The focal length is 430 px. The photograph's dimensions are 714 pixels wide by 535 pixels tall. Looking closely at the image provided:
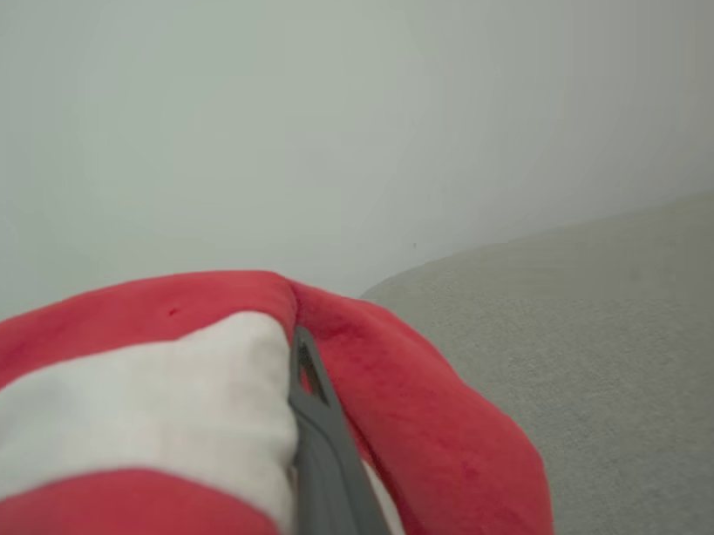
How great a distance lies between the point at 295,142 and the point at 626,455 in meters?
0.57

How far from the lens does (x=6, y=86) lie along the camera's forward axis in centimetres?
56.9

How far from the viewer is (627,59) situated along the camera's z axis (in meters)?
0.69

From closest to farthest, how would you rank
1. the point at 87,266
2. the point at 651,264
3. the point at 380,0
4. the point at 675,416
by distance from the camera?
the point at 675,416, the point at 651,264, the point at 380,0, the point at 87,266

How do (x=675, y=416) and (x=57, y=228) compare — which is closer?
(x=675, y=416)

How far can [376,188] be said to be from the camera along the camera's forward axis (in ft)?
2.37

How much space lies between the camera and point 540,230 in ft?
2.62

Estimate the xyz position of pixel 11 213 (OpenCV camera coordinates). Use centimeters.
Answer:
(-57.7, -9.8, 64.0)

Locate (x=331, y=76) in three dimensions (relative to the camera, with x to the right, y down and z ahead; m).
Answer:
(-0.039, -0.274, 0.643)

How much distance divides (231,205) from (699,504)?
2.121 feet

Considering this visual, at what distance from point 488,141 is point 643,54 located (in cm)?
23.8

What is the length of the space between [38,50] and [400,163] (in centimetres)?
55.6

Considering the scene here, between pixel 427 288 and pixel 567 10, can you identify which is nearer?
pixel 427 288

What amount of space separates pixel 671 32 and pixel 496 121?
10.30 inches

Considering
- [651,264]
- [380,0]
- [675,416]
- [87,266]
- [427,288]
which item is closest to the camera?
[675,416]

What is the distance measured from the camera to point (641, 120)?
739 mm

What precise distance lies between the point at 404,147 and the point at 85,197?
51.9 centimetres

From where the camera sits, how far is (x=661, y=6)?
0.67 metres

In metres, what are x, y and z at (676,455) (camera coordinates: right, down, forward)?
(0.171, 0.101, 0.241)

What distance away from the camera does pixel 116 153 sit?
634mm

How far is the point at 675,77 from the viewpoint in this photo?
2.345ft

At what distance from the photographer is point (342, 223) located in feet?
2.42

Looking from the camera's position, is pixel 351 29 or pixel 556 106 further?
pixel 556 106
